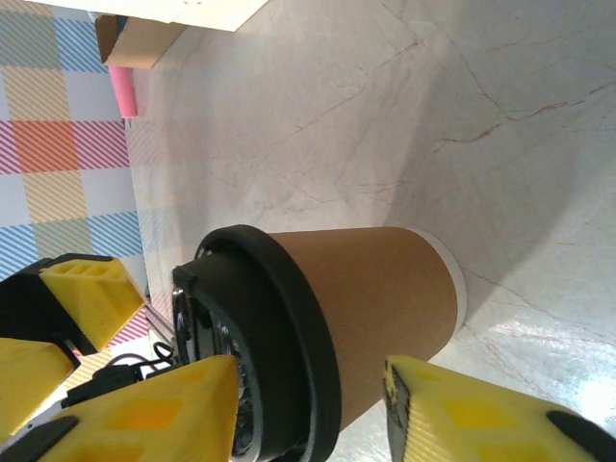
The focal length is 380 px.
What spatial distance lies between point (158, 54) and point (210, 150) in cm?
16.1

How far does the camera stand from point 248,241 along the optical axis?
12.1 centimetres

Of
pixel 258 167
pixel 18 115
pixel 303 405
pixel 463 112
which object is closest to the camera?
pixel 303 405

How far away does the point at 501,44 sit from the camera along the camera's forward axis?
14.0 cm

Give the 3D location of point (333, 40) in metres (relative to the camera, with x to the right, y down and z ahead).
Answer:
(0.017, -0.108, 0.212)

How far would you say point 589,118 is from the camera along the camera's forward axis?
0.401ft

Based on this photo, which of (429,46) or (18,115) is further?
(18,115)

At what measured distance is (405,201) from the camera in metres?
0.189

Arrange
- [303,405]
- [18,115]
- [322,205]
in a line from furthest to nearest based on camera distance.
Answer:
[18,115], [322,205], [303,405]

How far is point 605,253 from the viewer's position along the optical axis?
12.5 centimetres

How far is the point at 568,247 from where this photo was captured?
0.133 meters

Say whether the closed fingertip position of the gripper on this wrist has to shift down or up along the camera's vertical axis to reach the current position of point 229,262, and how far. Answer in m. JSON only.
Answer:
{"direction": "up", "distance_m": 0.025}

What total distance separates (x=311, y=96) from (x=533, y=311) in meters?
0.168

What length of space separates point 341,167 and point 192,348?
13.4 cm

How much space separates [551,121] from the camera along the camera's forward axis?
131 mm

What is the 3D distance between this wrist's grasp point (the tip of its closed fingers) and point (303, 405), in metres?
0.022

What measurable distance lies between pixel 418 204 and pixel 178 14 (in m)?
0.207

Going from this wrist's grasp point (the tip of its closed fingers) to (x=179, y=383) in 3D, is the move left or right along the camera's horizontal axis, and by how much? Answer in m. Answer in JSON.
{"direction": "left", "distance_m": 0.026}

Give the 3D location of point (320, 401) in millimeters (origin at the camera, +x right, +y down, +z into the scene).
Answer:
(5, 47, 104)

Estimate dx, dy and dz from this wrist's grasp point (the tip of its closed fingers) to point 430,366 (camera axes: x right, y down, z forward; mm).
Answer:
(26, -6, -11)

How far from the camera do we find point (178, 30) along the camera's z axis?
1.244 ft

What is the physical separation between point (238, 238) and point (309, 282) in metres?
0.028

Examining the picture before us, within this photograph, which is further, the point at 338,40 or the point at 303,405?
the point at 338,40

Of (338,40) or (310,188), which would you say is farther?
(310,188)

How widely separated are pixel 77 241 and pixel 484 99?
74.2 cm

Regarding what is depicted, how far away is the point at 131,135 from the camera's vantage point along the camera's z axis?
631 millimetres

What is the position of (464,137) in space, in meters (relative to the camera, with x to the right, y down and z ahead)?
(0.068, -0.040, 0.158)
